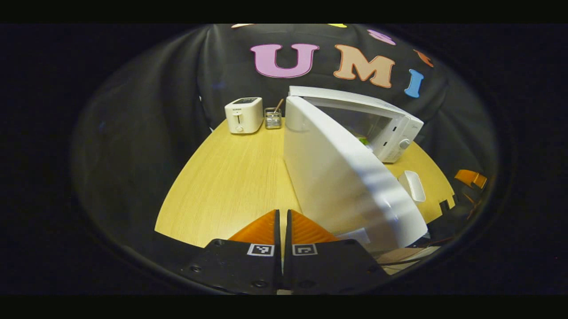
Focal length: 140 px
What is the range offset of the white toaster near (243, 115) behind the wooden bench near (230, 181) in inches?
5.2
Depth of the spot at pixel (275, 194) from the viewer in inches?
13.4
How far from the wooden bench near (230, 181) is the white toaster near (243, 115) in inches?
11.5
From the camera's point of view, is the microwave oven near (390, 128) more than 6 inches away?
Yes
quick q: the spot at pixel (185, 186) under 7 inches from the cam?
No
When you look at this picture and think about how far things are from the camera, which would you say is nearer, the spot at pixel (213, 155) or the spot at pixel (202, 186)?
spot at pixel (202, 186)
